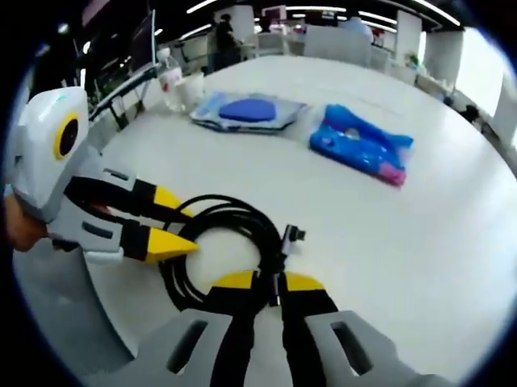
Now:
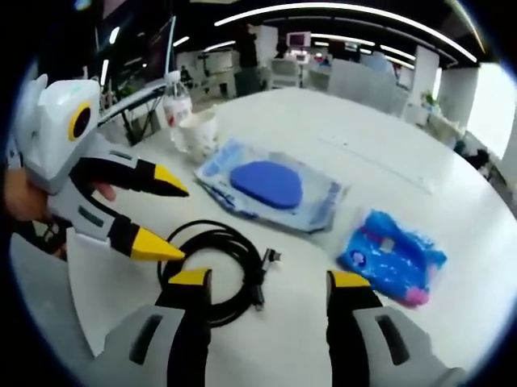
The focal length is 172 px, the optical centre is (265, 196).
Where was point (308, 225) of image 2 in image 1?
[280, 125]
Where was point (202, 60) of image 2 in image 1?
[179, 49]
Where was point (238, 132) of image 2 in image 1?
[223, 90]
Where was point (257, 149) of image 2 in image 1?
[238, 94]
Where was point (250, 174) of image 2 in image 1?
[233, 108]
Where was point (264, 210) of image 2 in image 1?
[245, 124]
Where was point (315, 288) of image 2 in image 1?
[292, 165]
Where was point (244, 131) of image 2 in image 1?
[228, 88]
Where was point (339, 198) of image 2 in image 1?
[306, 109]
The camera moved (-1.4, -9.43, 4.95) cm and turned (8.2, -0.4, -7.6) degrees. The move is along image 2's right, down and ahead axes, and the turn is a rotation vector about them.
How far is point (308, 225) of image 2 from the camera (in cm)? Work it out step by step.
Same point in image 1: (280, 125)
Lens distortion: too large to triangulate
Estimated depth ≈ 18.6 cm
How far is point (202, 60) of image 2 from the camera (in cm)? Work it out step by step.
Same point in image 1: (179, 49)
Lens distortion: too large to triangulate
Estimated depth ≈ 359.8 cm
